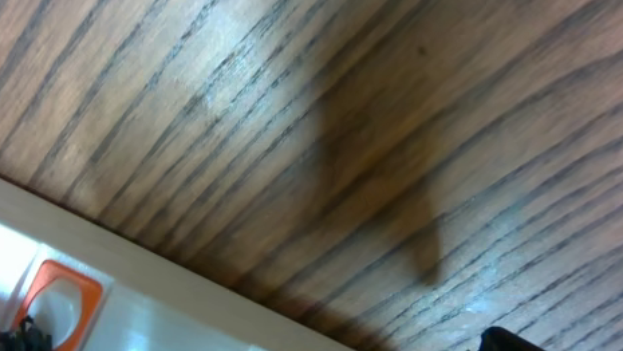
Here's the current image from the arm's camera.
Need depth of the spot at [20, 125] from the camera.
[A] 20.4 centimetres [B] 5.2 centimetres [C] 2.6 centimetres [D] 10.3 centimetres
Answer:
[D] 10.3 centimetres
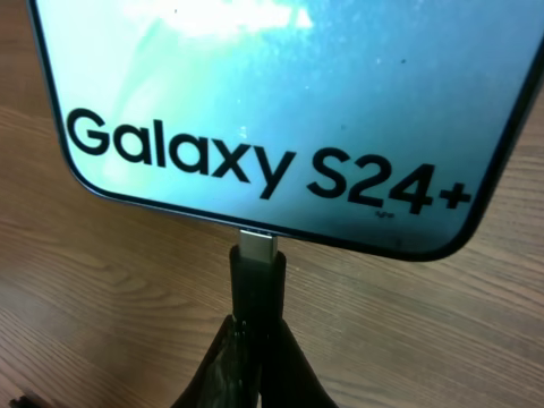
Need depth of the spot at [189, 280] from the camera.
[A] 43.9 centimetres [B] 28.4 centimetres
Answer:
[A] 43.9 centimetres
